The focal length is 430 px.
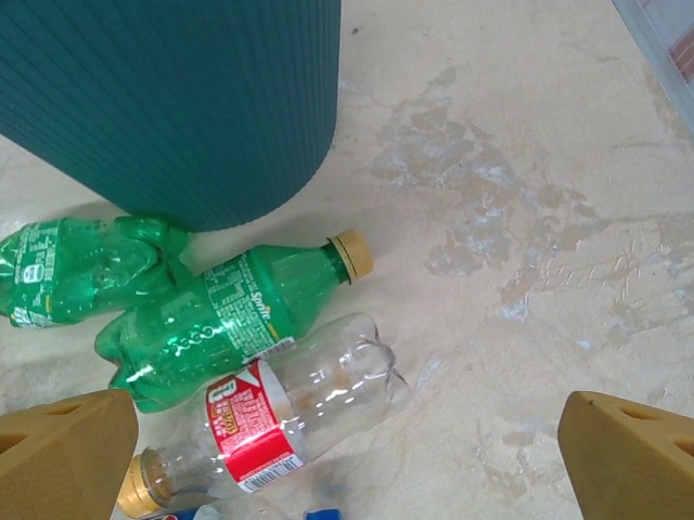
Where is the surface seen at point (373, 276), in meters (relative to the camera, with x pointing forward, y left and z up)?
(0.291, -0.020, -0.013)

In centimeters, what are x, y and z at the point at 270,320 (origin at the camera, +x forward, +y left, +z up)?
(22.9, 4.0, -3.4)

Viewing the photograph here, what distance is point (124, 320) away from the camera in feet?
0.775

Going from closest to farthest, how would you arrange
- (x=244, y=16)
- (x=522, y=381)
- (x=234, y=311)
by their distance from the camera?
(x=244, y=16)
(x=234, y=311)
(x=522, y=381)

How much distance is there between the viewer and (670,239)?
0.293m

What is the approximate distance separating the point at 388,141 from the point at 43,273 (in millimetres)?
247

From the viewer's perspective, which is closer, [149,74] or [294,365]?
[149,74]

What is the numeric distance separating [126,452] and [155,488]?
0.155 metres

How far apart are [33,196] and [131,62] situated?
0.789 feet

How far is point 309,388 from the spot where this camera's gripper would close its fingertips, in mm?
129

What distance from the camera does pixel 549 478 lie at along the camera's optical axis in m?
0.250

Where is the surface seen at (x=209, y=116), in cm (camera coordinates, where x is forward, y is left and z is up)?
(18.6, 5.9, 6.2)

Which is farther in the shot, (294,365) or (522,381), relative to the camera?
(522,381)

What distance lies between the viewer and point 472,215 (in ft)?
0.995

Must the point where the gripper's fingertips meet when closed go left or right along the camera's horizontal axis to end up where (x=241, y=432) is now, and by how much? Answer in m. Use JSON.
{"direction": "left", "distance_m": 0.050}

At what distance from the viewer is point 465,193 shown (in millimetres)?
308

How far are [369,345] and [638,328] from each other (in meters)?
0.182

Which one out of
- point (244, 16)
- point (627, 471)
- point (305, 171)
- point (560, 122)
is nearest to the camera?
point (627, 471)

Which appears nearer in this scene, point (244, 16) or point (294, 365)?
point (244, 16)

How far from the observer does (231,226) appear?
304 mm

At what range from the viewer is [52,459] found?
0.229 feet

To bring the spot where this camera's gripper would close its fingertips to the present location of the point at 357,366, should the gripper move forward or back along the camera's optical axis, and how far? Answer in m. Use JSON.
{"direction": "forward", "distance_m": 0.131}

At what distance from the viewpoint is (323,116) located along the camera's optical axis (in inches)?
10.69

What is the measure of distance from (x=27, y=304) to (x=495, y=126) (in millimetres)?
339

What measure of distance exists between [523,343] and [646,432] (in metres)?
0.215

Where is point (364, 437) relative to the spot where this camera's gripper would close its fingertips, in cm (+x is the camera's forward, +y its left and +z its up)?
(16.6, -1.2, -7.6)

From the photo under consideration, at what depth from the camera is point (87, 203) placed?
316 millimetres
